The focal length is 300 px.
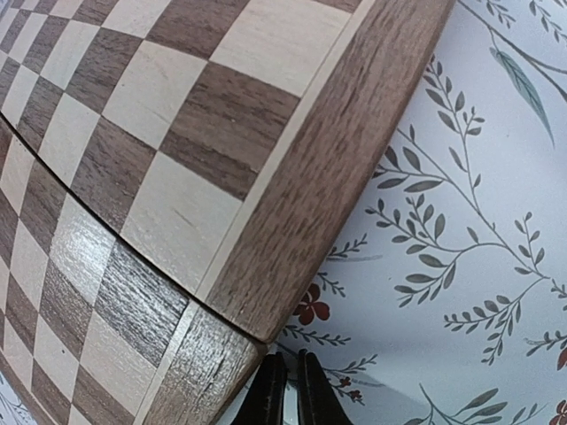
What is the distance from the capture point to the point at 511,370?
0.255 feet

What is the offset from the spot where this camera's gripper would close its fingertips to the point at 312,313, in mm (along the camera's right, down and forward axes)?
(8, -19, 1)

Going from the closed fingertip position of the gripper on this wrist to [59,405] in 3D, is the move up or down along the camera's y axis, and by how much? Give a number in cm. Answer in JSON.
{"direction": "down", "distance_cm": 3.9}

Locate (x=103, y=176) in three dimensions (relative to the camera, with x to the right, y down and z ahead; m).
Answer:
(-0.058, -0.011, 0.085)

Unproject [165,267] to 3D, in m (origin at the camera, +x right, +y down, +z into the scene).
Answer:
(-0.034, 0.016, 0.079)

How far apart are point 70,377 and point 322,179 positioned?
127 millimetres

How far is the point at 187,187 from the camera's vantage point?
0.078 meters

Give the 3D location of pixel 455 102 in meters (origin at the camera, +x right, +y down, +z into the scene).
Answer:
(0.057, -0.036, 0.086)

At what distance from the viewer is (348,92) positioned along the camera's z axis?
73 mm

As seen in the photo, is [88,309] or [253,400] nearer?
[253,400]

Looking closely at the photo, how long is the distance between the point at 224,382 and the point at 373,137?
80mm

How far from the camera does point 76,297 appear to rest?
0.087 meters

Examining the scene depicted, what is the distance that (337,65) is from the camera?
74 millimetres

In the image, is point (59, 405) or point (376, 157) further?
point (59, 405)

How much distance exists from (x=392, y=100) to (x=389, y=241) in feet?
0.140

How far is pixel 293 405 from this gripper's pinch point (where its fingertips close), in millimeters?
19

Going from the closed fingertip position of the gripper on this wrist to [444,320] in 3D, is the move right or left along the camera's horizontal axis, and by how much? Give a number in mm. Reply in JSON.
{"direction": "right", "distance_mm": 51}

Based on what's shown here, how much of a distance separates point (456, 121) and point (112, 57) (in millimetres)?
122

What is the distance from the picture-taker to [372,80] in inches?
2.85

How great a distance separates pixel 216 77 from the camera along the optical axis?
0.259ft

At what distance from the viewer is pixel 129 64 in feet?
0.281

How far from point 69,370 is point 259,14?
0.150m

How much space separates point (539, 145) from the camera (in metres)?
0.078

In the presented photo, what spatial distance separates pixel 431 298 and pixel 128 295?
0.095 metres
